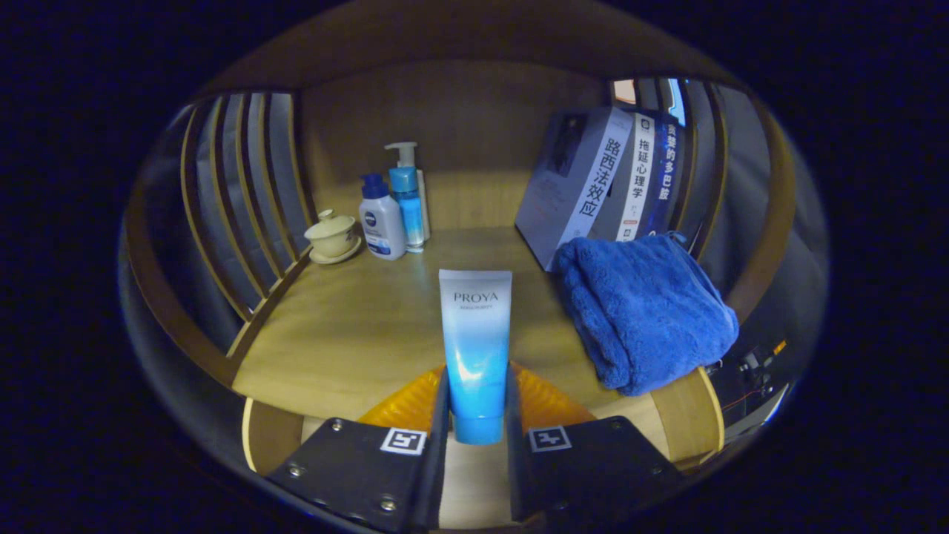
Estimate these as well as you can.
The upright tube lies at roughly 12.1 centimeters from the camera.
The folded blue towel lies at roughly 15.6 centimeters from the camera.
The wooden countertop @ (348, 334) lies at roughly 21.8 centimeters from the camera.
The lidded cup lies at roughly 29.6 centimeters from the camera.
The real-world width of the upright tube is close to 3.4 centimeters.
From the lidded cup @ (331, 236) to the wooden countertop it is 17.4 centimeters.
